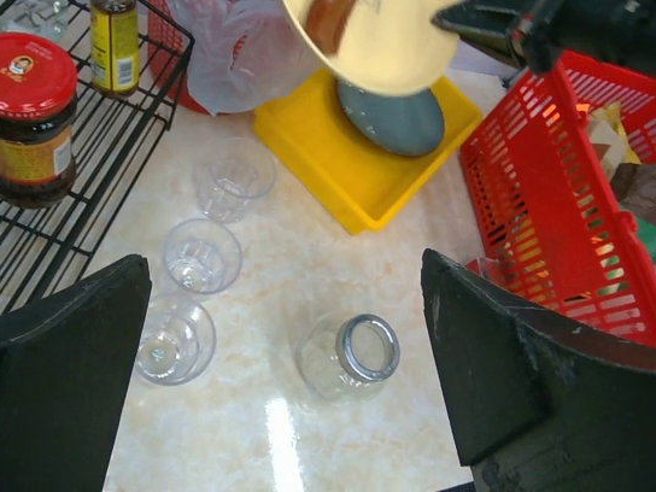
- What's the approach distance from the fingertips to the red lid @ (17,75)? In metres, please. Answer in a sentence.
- Along where the gripper points, the separation between its tips and the red lid @ (17,75) is 0.163 metres.
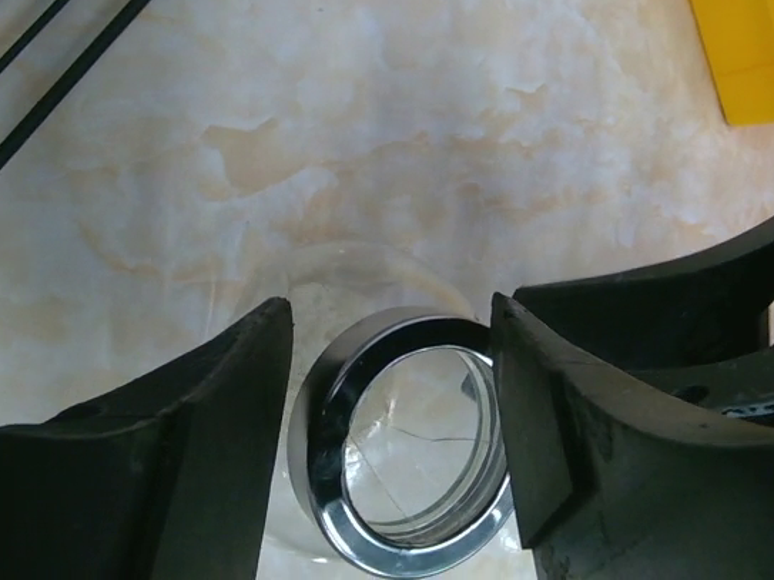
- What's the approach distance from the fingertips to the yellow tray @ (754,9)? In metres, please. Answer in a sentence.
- Along where the gripper points, the separation between its tips and the yellow tray @ (754,9) is 0.219 metres.
